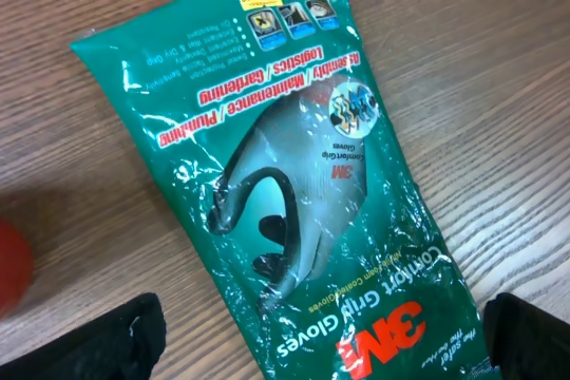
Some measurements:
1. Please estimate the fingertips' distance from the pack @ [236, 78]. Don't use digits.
Twelve centimetres.
